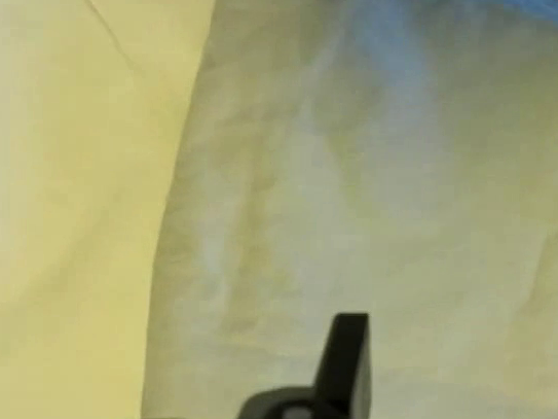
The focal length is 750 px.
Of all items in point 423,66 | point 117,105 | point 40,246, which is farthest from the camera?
point 40,246

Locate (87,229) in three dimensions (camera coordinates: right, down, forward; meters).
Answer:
(-0.082, 0.009, 0.356)

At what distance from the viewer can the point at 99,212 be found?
351mm

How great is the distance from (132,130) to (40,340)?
115mm

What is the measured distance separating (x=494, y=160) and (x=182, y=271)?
144 mm

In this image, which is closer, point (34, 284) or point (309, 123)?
point (309, 123)

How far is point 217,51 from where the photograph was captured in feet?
1.04

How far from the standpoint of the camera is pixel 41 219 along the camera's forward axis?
0.36 m

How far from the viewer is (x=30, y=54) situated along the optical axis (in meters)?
0.33

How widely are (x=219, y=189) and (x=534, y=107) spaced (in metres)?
0.14

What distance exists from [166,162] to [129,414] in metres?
0.13

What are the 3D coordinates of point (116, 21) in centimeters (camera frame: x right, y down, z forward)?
(-6.2, -7.3, 32.1)

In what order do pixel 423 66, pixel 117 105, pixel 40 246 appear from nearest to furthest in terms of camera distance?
pixel 423 66 < pixel 117 105 < pixel 40 246

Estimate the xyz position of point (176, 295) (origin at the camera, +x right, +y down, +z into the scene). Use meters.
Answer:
(-0.044, 0.038, 0.343)

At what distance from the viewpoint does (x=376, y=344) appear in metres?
0.34

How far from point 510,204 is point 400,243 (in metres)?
0.05

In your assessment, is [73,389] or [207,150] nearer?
[207,150]

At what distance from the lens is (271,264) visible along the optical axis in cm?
33.6

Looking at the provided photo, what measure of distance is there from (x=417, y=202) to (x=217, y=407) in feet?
0.42

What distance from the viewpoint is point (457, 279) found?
329 millimetres

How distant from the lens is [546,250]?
324 mm

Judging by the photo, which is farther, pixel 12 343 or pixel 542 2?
pixel 12 343

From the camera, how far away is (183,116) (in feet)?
1.09
